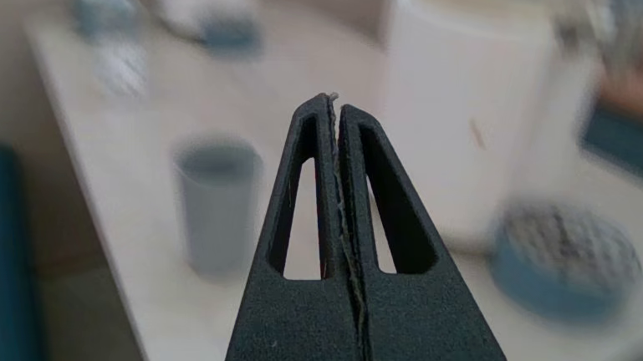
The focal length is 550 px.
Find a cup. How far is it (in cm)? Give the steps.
Location: (218, 162)
Edges: (182, 211), (255, 202)
Size in pixels = √((255 − 182)² + (211 − 202)²) = 74 px
Real size ≈ 6.4 cm
Distance from the camera = focal length × real size ÷ size in pixels = 550 × 6.4 ÷ 74 = 47.6 cm
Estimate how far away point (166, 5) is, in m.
1.186
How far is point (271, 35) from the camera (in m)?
1.208
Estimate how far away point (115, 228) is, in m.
0.571
